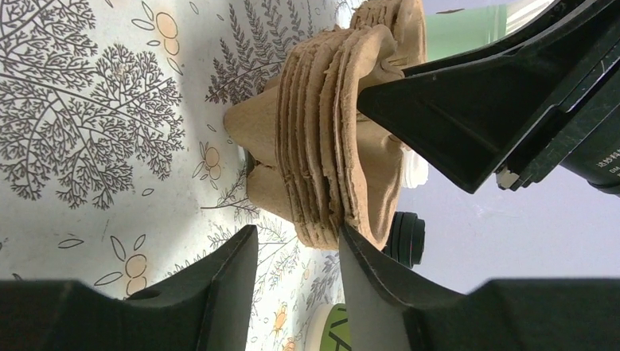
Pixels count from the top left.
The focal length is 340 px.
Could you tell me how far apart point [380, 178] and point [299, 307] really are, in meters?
0.128 m

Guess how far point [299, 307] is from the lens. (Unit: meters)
0.269 m

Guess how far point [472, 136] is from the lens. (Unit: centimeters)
17.1 cm

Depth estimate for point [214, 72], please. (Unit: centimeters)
16.6 cm

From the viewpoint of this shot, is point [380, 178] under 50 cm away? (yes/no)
yes

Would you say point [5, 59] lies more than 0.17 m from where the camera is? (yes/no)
no

